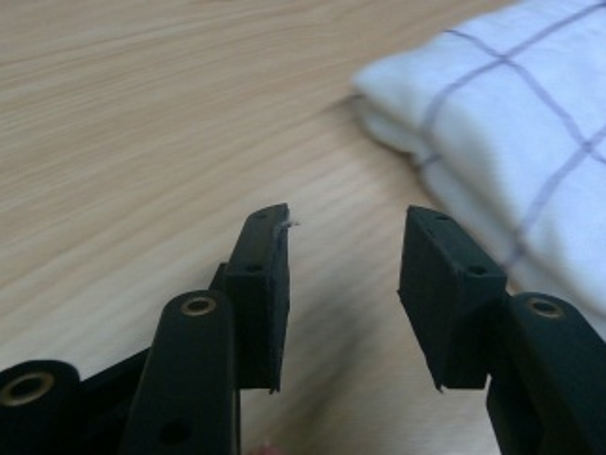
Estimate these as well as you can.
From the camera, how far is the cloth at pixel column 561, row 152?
Around 137 millimeters.
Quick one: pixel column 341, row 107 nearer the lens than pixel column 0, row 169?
No.
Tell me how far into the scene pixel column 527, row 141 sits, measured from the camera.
Around 135 millimeters.
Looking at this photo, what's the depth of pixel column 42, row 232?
Around 130 millimeters.
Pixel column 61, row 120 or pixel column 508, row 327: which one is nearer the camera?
Pixel column 508, row 327.
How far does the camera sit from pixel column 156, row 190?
Around 142 millimeters.
